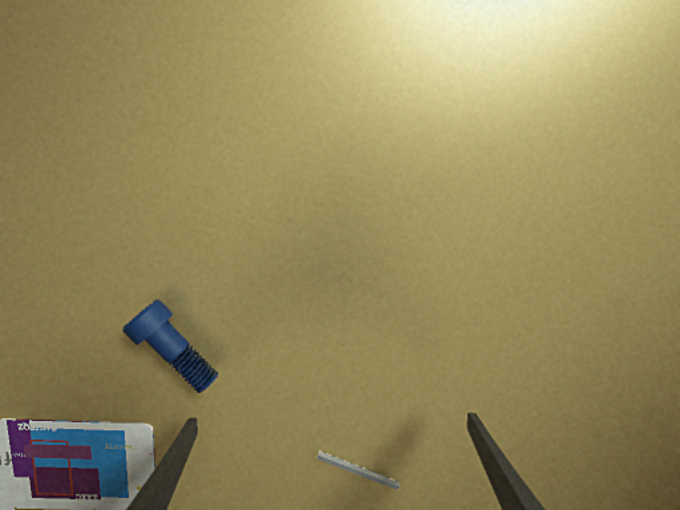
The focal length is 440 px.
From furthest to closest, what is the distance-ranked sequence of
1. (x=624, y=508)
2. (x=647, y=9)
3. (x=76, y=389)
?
(x=624, y=508) > (x=76, y=389) > (x=647, y=9)

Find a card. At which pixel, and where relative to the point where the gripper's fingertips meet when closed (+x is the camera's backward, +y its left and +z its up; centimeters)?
(73, 464), offset (-2.9, 10.2, -2.7)

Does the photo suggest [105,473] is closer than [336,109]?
No

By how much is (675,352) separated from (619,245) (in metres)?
0.05

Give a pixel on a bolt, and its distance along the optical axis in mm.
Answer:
[170,344], 148 mm

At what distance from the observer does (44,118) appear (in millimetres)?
141

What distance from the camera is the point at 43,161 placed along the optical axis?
144 millimetres

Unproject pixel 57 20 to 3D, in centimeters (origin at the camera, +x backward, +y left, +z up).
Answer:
(-13.4, 8.7, 7.2)

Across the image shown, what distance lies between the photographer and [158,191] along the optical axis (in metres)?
0.15

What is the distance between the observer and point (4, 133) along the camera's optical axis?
0.465 feet

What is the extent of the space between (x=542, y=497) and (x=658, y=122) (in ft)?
0.50

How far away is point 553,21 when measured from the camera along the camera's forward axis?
0.14 metres

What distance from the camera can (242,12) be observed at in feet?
0.44

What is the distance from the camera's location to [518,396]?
0.17 metres

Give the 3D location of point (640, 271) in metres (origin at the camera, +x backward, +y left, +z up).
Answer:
(-0.160, -0.110, -0.006)

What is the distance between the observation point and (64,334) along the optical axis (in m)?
0.16

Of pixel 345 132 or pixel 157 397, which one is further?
pixel 157 397

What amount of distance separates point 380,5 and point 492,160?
0.06 metres

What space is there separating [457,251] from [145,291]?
112mm
